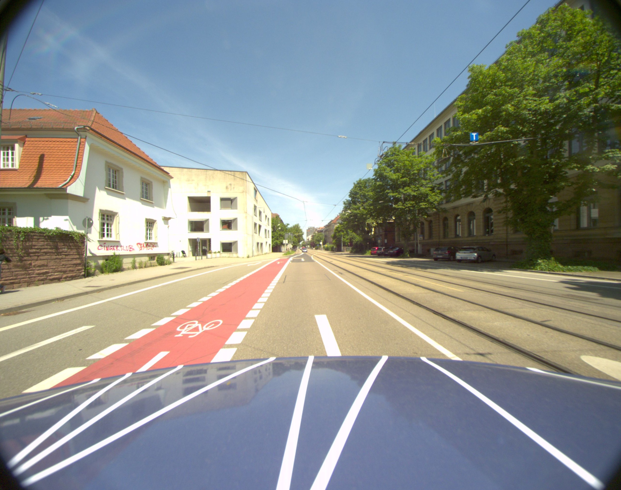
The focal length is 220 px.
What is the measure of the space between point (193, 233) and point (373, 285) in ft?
107

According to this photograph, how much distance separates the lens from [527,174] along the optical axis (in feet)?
43.6

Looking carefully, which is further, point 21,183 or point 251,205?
point 251,205

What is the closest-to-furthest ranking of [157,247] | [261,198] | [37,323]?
[37,323], [157,247], [261,198]

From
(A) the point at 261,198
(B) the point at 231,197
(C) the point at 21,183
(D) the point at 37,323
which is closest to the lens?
(D) the point at 37,323

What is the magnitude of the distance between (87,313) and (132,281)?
612 cm

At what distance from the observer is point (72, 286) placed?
9.93 metres

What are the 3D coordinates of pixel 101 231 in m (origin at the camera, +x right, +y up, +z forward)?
(-12.87, 0.96, 13.35)

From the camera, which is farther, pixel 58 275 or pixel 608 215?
pixel 608 215

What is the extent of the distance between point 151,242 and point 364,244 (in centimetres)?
3661

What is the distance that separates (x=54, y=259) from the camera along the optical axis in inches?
386

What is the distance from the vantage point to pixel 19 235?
8552 millimetres

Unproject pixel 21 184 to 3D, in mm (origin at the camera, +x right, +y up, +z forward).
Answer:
(-14617, 3168, 10997)

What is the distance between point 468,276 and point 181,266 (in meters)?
20.8

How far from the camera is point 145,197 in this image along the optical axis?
1722cm

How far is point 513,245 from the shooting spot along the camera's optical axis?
66.7 ft

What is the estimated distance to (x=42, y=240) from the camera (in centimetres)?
932

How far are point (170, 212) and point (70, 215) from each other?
835 cm

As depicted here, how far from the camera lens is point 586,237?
15.1 m

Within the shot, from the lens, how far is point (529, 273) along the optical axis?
12.5 metres

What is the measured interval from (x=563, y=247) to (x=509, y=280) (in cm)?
1186

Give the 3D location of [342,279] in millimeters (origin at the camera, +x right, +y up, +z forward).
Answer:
(1559, -1608, 10848)

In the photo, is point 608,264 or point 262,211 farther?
point 262,211
